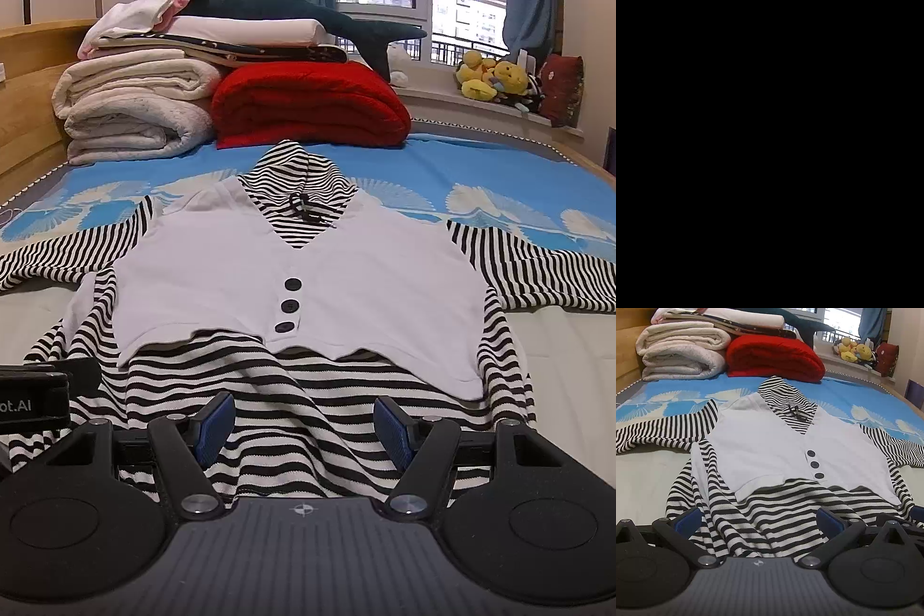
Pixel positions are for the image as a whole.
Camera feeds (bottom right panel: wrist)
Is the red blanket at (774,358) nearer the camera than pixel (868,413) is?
no

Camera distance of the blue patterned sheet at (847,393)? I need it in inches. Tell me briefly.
The camera sees the blue patterned sheet at (847,393) at a depth of 35.4 inches.

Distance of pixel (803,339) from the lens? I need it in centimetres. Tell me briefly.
The distance from the camera to pixel (803,339) is 96.0 centimetres.

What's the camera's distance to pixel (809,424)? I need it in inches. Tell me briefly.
Pixel (809,424) appears at a camera distance of 21.2 inches.

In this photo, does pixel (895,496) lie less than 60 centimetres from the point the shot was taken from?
yes

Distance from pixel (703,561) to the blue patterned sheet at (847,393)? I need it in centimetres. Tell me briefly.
The Euclidean distance from the blue patterned sheet at (847,393) to pixel (703,561) measures 106.1 centimetres.

